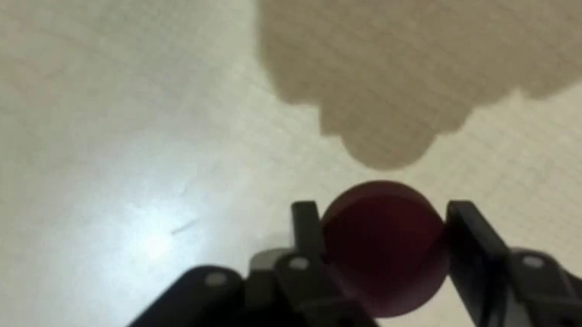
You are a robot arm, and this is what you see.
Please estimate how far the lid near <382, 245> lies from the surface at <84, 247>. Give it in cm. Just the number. 13.5
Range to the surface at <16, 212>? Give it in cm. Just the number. 22.8
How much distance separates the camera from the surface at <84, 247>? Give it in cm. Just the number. 23.4
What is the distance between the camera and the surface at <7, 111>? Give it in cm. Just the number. 21.8
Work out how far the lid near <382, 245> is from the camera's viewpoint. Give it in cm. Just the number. 16.3
